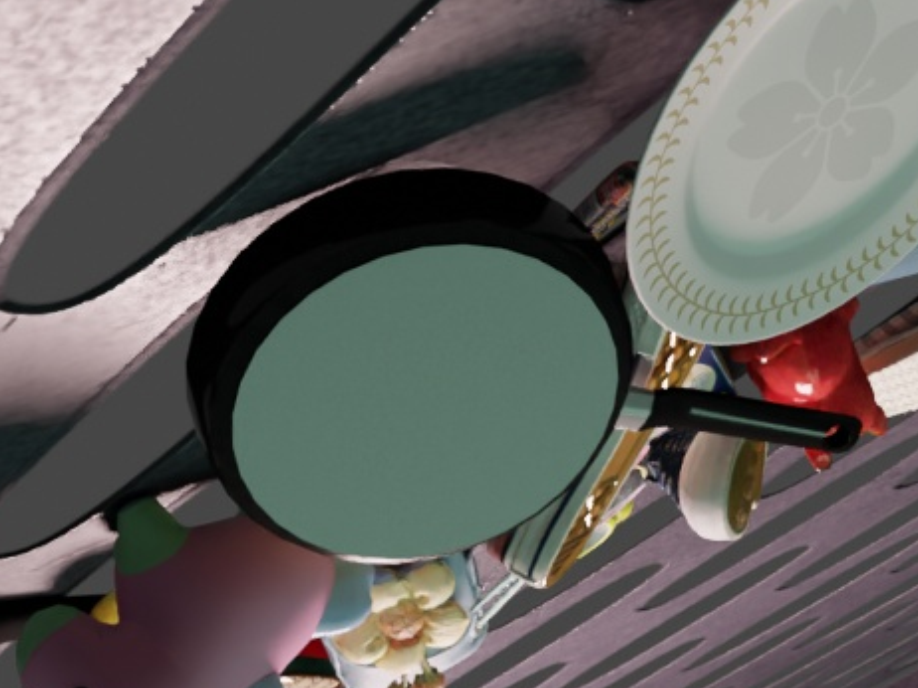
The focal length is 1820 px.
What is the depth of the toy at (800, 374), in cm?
114.4
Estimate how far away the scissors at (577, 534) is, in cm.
114.8
